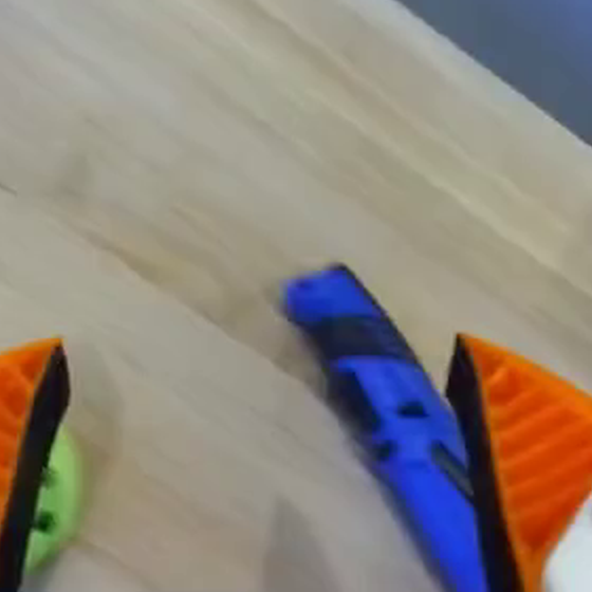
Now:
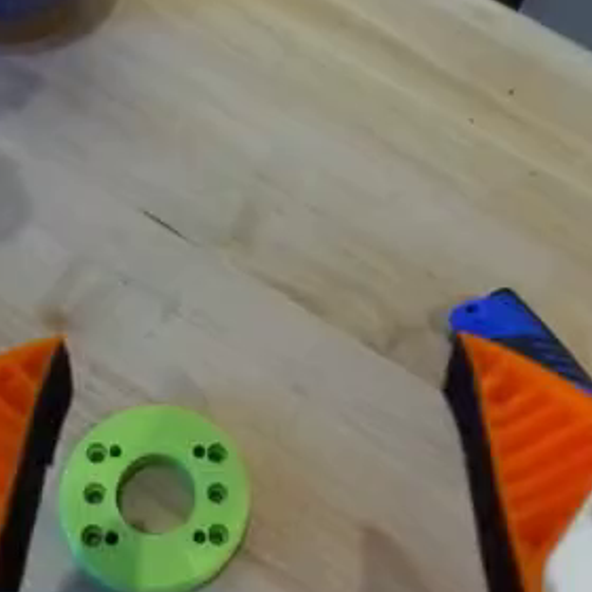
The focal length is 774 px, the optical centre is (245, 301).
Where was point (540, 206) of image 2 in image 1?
[375, 178]
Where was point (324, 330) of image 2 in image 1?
[158, 298]
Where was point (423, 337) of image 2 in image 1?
[260, 310]
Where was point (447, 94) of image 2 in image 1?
[292, 54]
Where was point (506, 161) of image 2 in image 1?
[346, 130]
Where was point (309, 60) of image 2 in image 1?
[152, 1]
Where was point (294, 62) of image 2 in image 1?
[136, 1]
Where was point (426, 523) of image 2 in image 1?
[254, 499]
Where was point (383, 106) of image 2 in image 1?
[228, 61]
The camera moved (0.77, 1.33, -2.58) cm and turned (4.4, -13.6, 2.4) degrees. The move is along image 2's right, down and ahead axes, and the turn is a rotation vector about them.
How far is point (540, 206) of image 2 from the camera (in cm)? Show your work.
In image 1: (375, 178)
Lens distortion: small
Without the rotation = (375, 178) rotated by (-4.4, 13.6, -2.4) degrees = (569, 222)
Disparity in x = 569 - 540 = 29 px
Pixels from centre = 569 - 245 = 324 px
Depth = (focal length * move right - pixels from centre * move ahead) / disparity = (774 * 0.77 - 324 * (-2.58)) / 29 = (595.98 - (-835.92)) / 29 = 1431.9 / 29 = 49.4 cm
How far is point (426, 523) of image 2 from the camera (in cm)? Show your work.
In image 1: (254, 499)
Lens distortion: small
Without the rotation = (254, 499) rotated by (-4.4, 13.6, -2.4) degrees = (455, 567)
Disparity in y = 567 - 523 = 44 px
Pixels from centre = 567 - 301 = 266 px
Depth = (focal length * move down - pixels from centre * move ahead) / disparity = (774 * 1.33 - 266 * (-2.58)) / 44 = (1029.42 - (-686.28)) / 44 = 1715.7 / 44 = 39.0 cm
